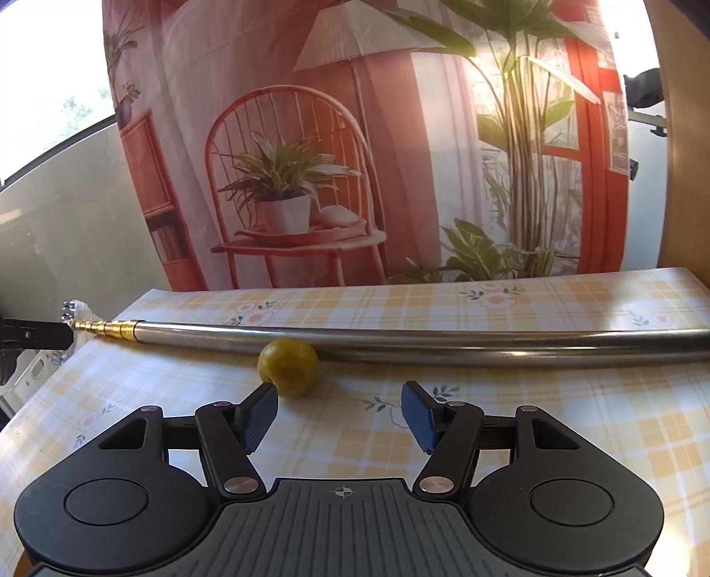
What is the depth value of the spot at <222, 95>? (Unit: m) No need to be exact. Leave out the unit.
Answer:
0.59
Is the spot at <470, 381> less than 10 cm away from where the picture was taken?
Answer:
no
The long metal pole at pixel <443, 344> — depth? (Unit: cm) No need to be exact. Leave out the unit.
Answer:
24
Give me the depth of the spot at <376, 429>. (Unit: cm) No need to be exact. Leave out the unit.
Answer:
21
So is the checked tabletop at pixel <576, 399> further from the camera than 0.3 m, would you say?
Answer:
no
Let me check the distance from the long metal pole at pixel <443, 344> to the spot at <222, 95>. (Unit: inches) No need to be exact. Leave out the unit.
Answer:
27
